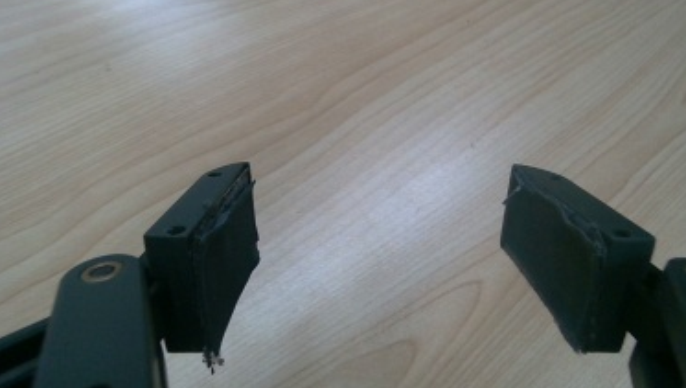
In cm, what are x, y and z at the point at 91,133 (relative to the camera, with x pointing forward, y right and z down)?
(19.8, -12.4, -3.0)

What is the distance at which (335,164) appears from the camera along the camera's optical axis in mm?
196

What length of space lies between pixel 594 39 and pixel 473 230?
17.1 centimetres

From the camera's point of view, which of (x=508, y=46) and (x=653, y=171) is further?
(x=508, y=46)

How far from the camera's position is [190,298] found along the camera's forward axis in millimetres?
77

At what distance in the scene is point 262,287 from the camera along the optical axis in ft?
0.539

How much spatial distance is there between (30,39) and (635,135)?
34.1 cm

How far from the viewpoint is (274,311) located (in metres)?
0.160

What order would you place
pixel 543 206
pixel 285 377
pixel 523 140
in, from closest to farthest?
1. pixel 543 206
2. pixel 285 377
3. pixel 523 140

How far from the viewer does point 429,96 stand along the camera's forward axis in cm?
22.0

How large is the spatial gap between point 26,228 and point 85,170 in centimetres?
3.4

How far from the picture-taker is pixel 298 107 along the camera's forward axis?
0.212 meters

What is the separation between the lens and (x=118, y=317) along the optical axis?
0.206 ft

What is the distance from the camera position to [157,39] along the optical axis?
9.15 inches

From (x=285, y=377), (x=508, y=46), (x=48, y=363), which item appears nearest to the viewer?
(x=48, y=363)

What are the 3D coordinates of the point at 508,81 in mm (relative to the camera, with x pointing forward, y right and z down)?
(229, 96, -65)

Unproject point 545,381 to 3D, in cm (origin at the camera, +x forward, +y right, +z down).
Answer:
(15.0, 7.8, 7.2)

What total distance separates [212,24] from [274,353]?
0.193 m

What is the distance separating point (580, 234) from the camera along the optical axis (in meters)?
0.077

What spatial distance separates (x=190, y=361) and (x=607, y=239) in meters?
0.143

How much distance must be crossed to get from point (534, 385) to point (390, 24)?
8.25 inches

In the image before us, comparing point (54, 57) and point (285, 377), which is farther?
point (54, 57)

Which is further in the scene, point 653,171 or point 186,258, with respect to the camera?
point 653,171
